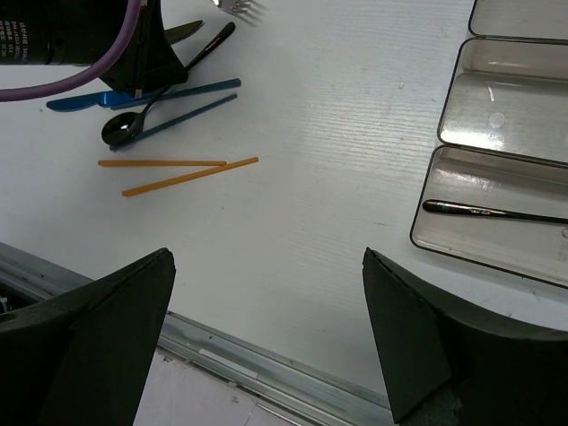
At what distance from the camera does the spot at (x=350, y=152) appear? Looking through the camera, the spot at (x=350, y=152) is about 34.1 cm away.
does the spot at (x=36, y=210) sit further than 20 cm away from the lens Yes.
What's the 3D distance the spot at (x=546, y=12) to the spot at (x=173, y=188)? Taking depth into account, the spot at (x=546, y=12) and the spot at (x=173, y=188) are 39.1 cm apart.
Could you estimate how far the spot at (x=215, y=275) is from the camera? The estimated depth of the spot at (x=215, y=275) from the camera is 39.2 cm.
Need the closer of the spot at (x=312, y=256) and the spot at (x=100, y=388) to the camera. Out of the spot at (x=312, y=256) and the spot at (x=100, y=388), closest to the camera is the spot at (x=100, y=388).
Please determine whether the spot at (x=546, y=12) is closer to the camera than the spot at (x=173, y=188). Yes.
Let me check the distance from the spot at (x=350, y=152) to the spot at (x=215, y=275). distance from the spot at (x=350, y=152) to the spot at (x=215, y=275) is roughly 19.7 cm
